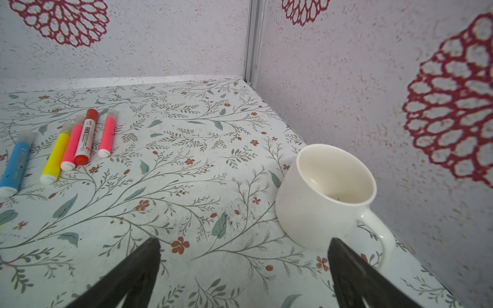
**Question:** Would the gripper still be short of the pink pen at x=67, y=165 after advancing 6 cm in the direction it points?
1: Yes 2: No
**Answer:** 1

**Question:** hey which is nearer the gripper tips, the white mug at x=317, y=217 or the red cap at x=93, y=114?
1: the red cap 2: the white mug
**Answer:** 2

**Question:** Exercise: find the lateral displacement from the fingertips to the yellow pen at x=50, y=173.
1: left 26.2 cm 2: right 26.2 cm
**Answer:** 1

**Question:** So how far away from us is the yellow pen at x=50, y=173 in this picture?
1: 23.4 cm 2: 11.6 cm 3: 47.2 cm
**Answer:** 1

**Question:** I'm aiming for the pink pen at x=67, y=165: left or right from here?
1: right 2: left
**Answer:** 2

